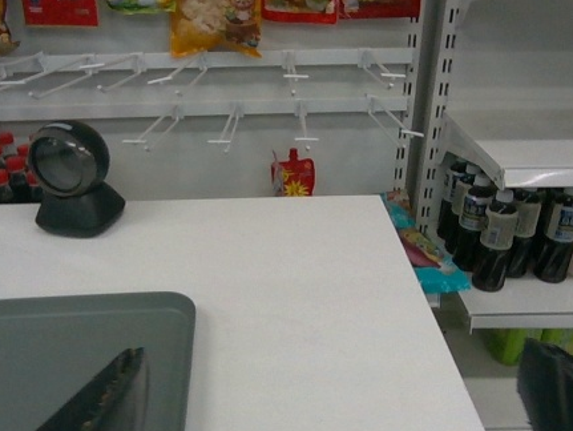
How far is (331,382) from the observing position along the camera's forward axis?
439 millimetres

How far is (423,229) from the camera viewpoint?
1276 millimetres

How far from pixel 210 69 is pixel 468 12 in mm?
523

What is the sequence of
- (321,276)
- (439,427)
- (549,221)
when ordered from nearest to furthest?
(439,427) < (321,276) < (549,221)

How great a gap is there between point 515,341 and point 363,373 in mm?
862

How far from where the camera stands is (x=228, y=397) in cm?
42.1

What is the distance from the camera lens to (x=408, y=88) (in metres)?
1.139

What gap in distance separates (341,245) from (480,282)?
0.536 meters

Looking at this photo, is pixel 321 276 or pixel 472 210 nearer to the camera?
pixel 321 276

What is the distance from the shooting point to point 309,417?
1.328 ft

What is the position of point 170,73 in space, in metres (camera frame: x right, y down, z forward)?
(-0.234, -0.286, 1.092)

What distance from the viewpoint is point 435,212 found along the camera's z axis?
126.3 cm

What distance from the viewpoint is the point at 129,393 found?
0.292 ft

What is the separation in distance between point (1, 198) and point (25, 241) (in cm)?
31.6

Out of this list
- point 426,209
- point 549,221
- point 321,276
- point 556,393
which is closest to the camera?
point 556,393

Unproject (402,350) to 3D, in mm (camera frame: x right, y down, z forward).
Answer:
(103, 121, 474)

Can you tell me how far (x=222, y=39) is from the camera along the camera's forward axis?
1.024 meters

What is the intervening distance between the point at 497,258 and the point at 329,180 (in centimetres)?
40.0

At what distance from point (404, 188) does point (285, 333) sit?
813mm

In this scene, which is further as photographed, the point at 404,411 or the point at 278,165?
the point at 278,165

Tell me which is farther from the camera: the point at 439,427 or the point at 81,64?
the point at 81,64

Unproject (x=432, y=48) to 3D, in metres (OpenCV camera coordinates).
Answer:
(0.300, -0.343, 1.117)

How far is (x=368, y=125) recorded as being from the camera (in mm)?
1171
